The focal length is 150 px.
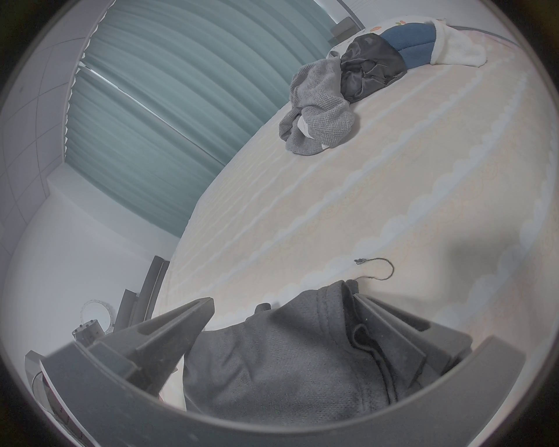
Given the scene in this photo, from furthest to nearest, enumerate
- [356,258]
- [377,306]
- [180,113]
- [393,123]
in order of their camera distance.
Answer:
[180,113] > [393,123] > [356,258] > [377,306]

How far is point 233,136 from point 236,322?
1.52m

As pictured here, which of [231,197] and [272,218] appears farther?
[231,197]

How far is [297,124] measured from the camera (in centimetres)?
27.2

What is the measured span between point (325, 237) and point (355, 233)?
31 mm

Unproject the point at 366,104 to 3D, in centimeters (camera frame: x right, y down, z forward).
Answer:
(16.0, -22.0, 20.7)

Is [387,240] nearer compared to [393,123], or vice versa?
[387,240]

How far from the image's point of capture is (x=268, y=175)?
0.34 metres

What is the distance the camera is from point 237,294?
20.2 cm

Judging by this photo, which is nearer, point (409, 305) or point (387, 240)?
point (409, 305)

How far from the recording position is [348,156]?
7.05 inches

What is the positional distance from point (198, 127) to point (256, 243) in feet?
4.98

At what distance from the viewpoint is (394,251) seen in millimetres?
94

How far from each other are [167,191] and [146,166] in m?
0.40

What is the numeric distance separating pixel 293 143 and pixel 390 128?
0.549 feet

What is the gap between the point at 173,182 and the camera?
155.9cm

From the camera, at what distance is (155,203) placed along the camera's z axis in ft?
5.67

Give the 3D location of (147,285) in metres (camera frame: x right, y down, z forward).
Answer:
(-1.836, 0.843, 1.595)

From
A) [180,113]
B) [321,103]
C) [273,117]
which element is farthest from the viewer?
[180,113]

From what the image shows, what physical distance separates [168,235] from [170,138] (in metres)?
1.60

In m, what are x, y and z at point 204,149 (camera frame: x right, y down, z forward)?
(-0.750, -0.755, 1.338)

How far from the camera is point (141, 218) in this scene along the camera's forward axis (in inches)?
73.90

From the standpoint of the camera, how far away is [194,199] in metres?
1.77
